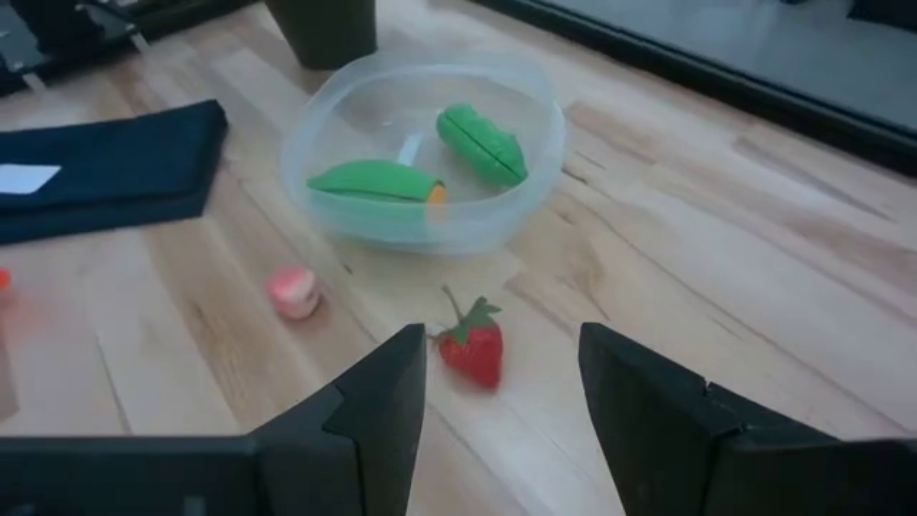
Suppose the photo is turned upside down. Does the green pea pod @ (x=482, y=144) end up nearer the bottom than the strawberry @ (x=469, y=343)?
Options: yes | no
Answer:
yes
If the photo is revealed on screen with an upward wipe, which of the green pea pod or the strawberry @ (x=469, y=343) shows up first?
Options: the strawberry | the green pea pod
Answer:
the strawberry
